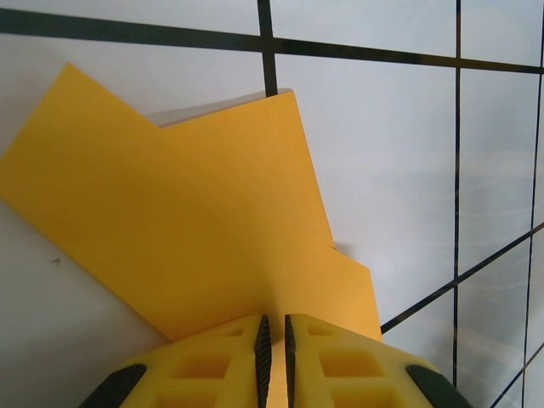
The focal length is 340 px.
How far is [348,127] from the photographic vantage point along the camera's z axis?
107 millimetres

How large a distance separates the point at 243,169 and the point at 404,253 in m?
0.082

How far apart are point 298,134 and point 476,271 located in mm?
138

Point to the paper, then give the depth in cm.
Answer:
[196,229], 7.8 cm

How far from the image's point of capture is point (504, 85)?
0.170m

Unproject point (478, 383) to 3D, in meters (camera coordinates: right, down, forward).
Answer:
(0.119, 0.102, 0.190)

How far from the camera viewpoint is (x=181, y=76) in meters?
0.074

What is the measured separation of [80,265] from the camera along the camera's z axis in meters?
0.066

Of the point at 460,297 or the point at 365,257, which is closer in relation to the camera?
the point at 365,257

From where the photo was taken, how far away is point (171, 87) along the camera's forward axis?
0.241 ft

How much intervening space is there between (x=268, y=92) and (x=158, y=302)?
0.058 meters

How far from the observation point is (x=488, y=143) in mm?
167

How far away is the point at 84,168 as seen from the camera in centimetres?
6.4

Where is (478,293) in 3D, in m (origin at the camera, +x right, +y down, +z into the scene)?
(0.112, 0.047, 0.178)

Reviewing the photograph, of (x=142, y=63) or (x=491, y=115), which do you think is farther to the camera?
(x=491, y=115)

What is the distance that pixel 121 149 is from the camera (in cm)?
6.8

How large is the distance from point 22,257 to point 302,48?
0.082 m

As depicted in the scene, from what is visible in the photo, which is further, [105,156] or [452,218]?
[452,218]
